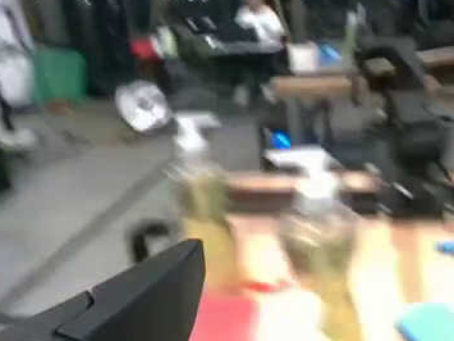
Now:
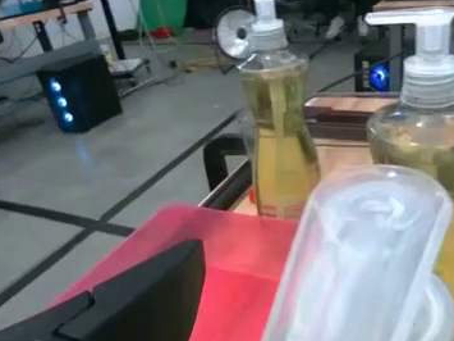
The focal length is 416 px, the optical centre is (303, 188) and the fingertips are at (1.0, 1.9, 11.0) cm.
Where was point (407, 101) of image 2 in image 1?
[300, 210]
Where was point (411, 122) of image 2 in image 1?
[303, 224]
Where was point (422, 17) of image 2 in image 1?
[306, 157]
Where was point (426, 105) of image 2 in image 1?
[314, 212]
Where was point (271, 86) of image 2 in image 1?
[195, 189]
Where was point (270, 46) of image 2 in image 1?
[193, 159]
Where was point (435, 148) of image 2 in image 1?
[322, 238]
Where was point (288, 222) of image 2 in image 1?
[218, 297]
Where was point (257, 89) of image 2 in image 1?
[185, 191]
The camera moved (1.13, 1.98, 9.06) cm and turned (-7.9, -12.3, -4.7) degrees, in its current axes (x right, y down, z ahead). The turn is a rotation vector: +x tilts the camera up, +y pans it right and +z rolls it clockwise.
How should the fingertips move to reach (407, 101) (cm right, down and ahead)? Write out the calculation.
Match in image 1: (300, 210)
Lens distortion: small
Corrected for the turn = (300, 210) rotated by (7.9, 12.3, 4.7) degrees = (391, 156)
Disparity in y = 156 - 101 = 55 px
Pixels from centre = 156 - 188 = -32 px
Depth = (focal length * move down - pixels from centre * move ahead) / disparity = (416 * 1.98 - (-32) * 9.06) / 55 = (823.68 - (-289.92)) / 55 = 1113.6 / 55 = 20.2 cm
Right of the camera = (x - centre x) * depth / focal length = (407 - 303) * 20.2 / 416 = 5.0 cm
Down from the camera = (y - centre y) * depth / focal length = (101 - 188) * 20.2 / 416 = -4.2 cm
From the fingertips = (right, down, depth) - fingertips = (5.0, -4.2, 20.2) - (1.0, 1.9, 11.0) = (4.0, -6.1, 9.2) cm
Between the fingers? no
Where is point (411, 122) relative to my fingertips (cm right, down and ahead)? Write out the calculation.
Match in image 1: (303, 224)
Lens distortion: small
Corrected for the turn = (303, 224) rotated by (7.9, 12.3, 4.7) degrees = (393, 170)
Disparity in y = 170 - 122 = 48 px
Pixels from centre = 170 - 188 = -18 px
Depth = (focal length * move down - pixels from centre * move ahead) / disparity = (416 * 1.98 - (-18) * 9.06) / 48 = (823.68 - (-163.08)) / 48 = 986.76 / 48 = 20.6 cm
Right of the camera = (x - centre x) * depth / focal length = (411 - 303) * 20.6 / 416 = 5.3 cm
Down from the camera = (y - centre y) * depth / focal length = (122 - 188) * 20.6 / 416 = -3.3 cm
From the fingertips = (right, down, depth) - fingertips = (5.3, -3.3, 20.6) - (1.0, 1.9, 11.0) = (4.3, -5.2, 9.6) cm
Between the fingers? no
